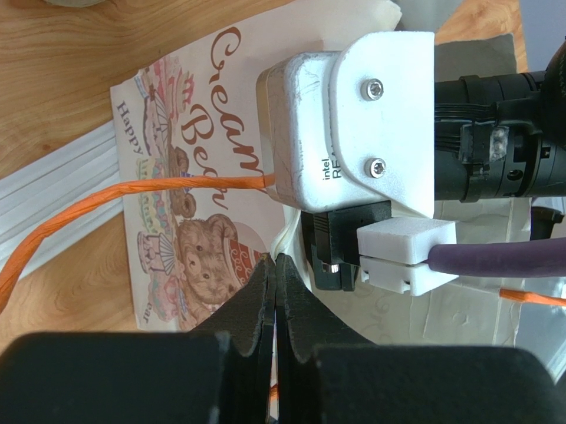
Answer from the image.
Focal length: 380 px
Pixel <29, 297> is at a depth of 0.304m.
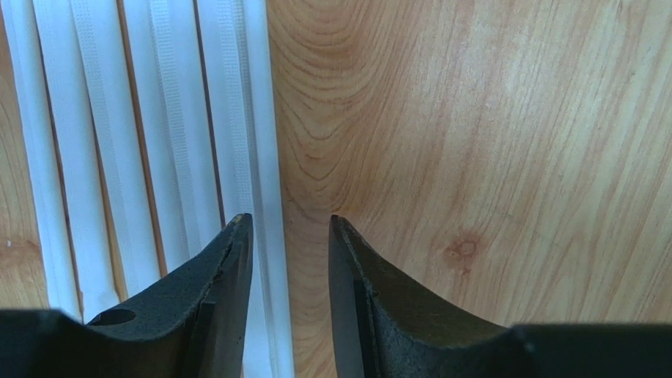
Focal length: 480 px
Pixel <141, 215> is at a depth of 0.160m.
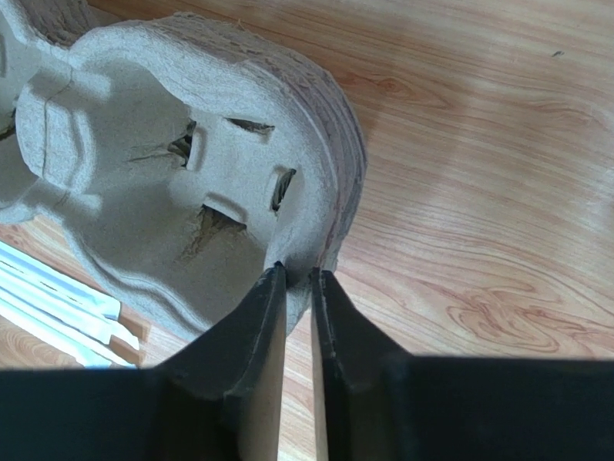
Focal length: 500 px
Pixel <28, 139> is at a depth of 0.177m.
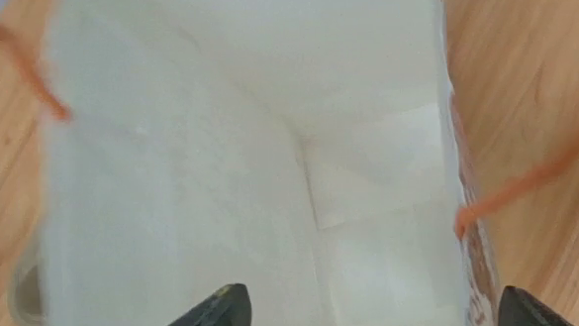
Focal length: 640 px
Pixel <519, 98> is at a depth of 0.441m.
